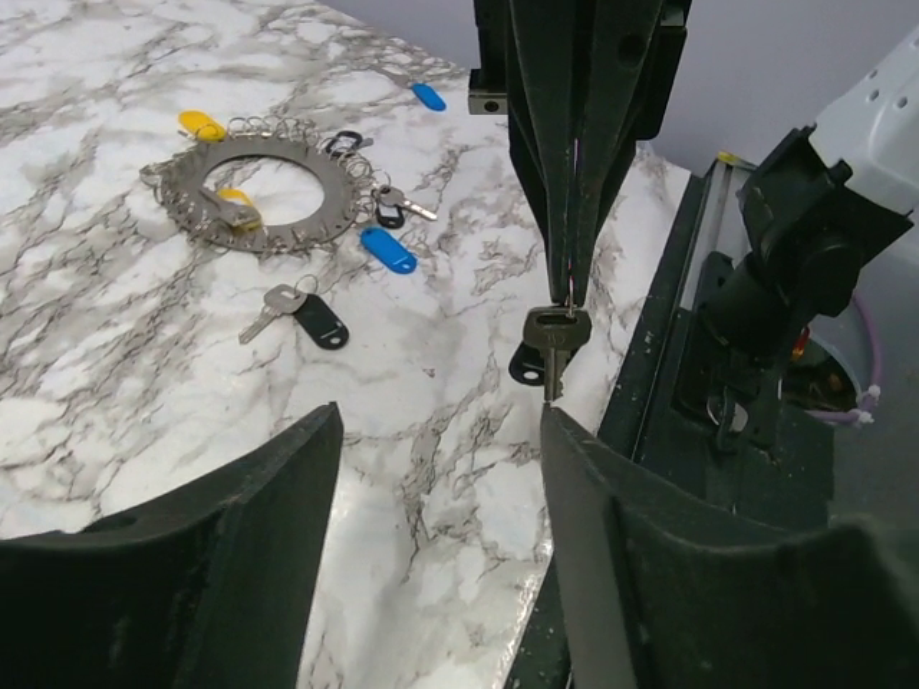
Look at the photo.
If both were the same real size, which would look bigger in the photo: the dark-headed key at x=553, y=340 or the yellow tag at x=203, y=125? the dark-headed key
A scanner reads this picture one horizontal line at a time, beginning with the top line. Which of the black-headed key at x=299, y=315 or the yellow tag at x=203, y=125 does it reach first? the yellow tag
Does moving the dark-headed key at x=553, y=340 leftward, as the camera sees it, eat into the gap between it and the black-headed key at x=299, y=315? yes
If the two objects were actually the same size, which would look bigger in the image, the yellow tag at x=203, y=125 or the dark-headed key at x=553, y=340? the dark-headed key
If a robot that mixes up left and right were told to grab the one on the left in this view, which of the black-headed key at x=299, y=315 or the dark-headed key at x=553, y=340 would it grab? the dark-headed key
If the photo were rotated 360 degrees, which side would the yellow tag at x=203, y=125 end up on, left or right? left
